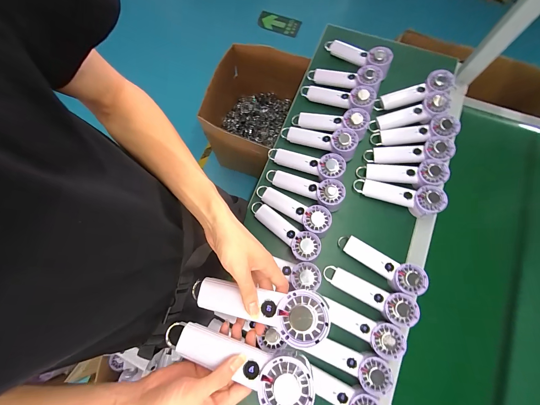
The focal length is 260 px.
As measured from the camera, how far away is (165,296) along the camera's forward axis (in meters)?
0.368

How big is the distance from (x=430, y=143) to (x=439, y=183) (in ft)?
0.336

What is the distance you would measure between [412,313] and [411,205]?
0.238 metres

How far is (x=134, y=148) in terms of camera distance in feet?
1.149

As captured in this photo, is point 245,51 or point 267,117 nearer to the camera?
point 245,51

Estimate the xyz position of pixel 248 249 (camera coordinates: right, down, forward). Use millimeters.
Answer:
(-28, 60, 326)

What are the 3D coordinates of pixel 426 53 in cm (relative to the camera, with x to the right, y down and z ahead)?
(47.7, -45.3, 78.2)

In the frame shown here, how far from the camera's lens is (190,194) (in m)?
0.348

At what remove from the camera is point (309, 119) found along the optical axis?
2.309ft

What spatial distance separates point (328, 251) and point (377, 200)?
18.1 centimetres

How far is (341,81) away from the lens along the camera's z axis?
724mm

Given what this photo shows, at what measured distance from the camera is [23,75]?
169 mm

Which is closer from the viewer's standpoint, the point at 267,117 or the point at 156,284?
the point at 156,284

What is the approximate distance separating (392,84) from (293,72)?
0.529m

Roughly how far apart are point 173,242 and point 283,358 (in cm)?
19.7

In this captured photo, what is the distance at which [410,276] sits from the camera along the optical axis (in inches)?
21.05

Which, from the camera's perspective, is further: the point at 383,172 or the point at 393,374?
the point at 383,172

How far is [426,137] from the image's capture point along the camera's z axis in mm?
645

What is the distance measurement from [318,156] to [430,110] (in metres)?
0.313

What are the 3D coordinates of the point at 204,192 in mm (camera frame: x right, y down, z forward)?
(-89, -14, 345)

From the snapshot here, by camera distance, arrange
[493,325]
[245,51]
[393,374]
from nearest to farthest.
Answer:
[393,374], [493,325], [245,51]

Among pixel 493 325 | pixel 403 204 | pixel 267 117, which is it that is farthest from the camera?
pixel 267 117

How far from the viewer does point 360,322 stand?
53.8cm
